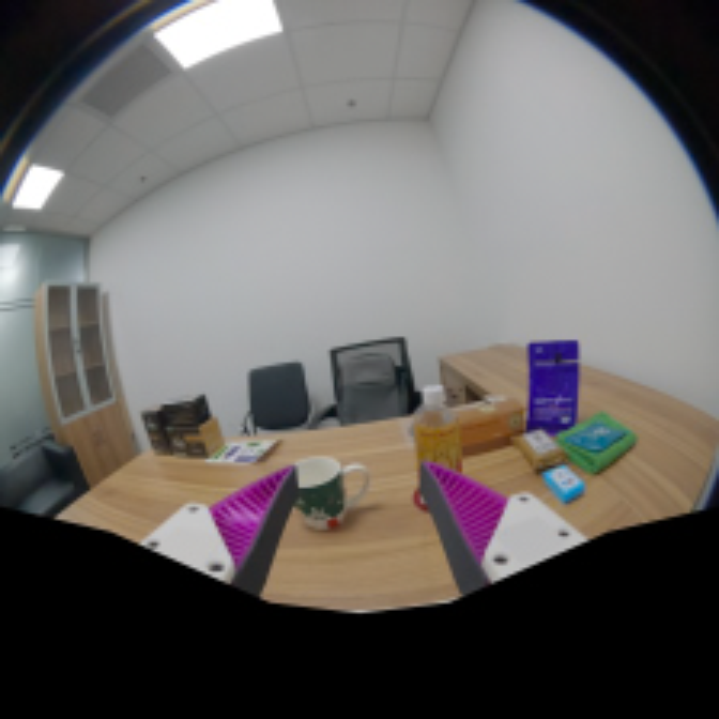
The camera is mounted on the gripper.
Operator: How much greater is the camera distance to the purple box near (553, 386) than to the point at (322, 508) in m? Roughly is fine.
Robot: 0.13 meters
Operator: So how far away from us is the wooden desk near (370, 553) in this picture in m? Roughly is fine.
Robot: 0.30 meters
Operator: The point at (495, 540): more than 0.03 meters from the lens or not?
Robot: yes
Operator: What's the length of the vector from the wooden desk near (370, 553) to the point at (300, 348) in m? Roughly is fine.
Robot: 1.62 meters
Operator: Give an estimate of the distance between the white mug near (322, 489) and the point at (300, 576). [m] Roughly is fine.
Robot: 0.13 meters
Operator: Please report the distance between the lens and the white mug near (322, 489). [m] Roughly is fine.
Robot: 0.34 meters
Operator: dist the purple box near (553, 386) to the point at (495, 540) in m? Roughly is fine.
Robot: 0.54 meters
